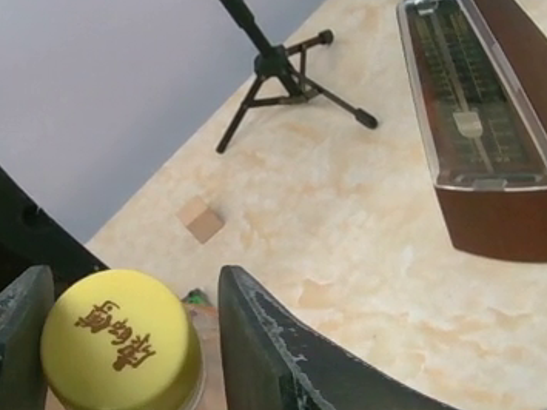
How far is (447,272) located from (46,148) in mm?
490

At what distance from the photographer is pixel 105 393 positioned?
11.6 centimetres

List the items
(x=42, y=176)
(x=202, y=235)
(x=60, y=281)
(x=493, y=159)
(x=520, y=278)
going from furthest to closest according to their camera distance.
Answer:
(x=42, y=176)
(x=202, y=235)
(x=520, y=278)
(x=493, y=159)
(x=60, y=281)

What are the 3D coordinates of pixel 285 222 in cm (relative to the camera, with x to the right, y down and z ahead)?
(0.9, 1.6, 63.0)

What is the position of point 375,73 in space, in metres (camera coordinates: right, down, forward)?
(0.101, -0.136, 0.711)

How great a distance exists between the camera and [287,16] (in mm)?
907

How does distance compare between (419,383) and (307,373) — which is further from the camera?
(419,383)

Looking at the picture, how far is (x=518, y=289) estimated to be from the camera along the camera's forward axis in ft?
1.555

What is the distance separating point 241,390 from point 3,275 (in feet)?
0.342

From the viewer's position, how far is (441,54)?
40.8cm

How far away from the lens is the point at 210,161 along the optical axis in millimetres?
761

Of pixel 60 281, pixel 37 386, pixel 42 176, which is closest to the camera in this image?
pixel 37 386

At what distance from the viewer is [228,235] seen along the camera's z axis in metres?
0.660

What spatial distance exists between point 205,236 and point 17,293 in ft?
1.823

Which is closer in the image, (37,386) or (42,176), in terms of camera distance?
(37,386)

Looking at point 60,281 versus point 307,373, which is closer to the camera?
point 307,373

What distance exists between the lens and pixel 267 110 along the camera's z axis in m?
0.766

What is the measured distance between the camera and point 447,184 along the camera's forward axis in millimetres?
475

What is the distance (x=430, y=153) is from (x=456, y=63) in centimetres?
7.6

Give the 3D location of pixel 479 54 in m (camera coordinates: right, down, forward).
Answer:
(0.114, -0.085, 0.398)

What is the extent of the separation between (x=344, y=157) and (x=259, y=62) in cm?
14.1

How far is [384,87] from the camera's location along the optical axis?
68.7 centimetres

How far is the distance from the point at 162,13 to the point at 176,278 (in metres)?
0.346
